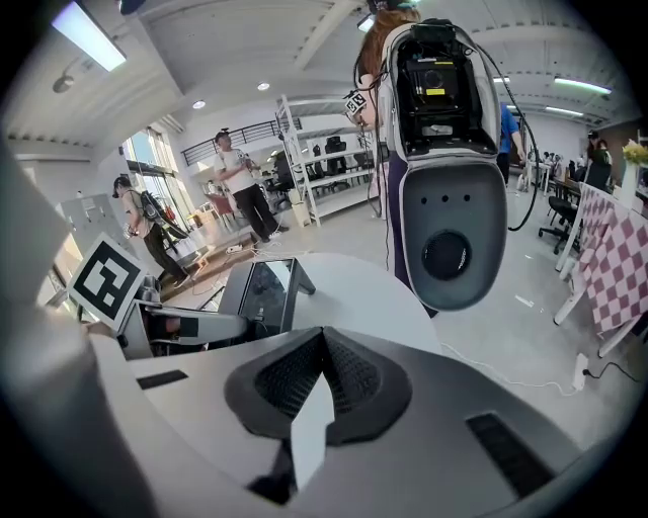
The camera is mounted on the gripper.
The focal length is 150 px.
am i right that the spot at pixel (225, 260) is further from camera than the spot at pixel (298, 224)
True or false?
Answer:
False
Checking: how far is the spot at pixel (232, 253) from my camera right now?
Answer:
Approximately 2.10 metres
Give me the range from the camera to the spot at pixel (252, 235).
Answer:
Approximately 2.46 metres
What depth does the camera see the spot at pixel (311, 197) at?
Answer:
Approximately 2.21 metres
